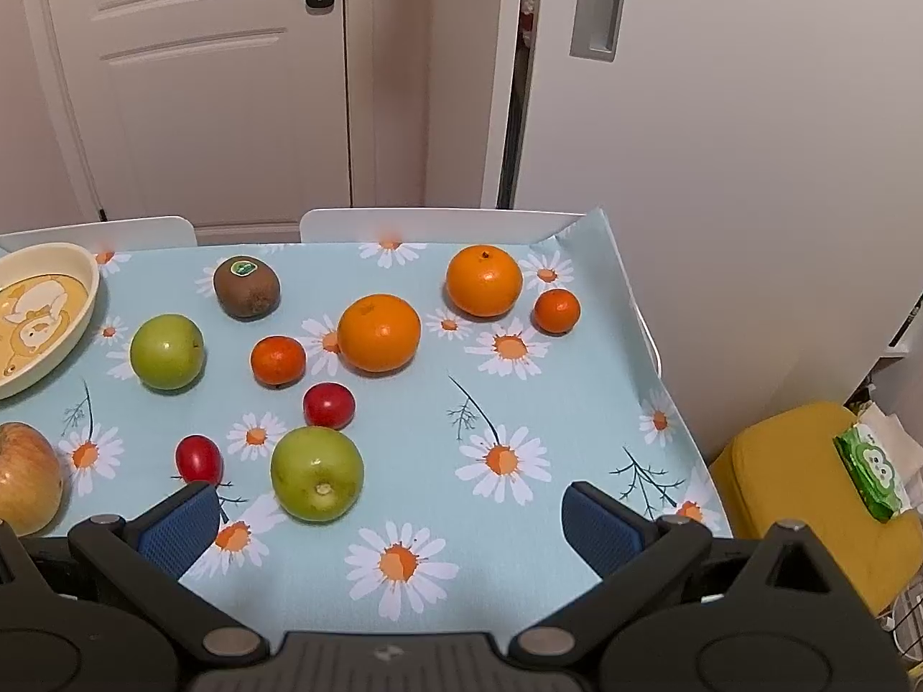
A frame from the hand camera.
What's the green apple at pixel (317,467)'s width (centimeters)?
5.1
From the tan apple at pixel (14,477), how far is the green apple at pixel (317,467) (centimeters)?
18.5
